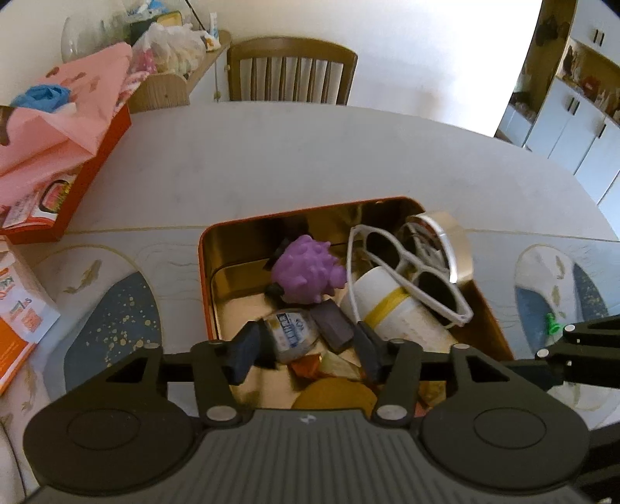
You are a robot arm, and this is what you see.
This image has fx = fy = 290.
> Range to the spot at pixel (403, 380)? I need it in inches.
3.0 in.
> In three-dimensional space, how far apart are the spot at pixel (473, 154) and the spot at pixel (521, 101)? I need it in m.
2.913 m.
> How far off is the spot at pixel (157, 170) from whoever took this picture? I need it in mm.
334 mm.
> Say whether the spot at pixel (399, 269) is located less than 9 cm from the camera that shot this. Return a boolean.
False
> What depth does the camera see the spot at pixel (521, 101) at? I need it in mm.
2064 mm.
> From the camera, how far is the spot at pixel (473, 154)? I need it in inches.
17.5 in.
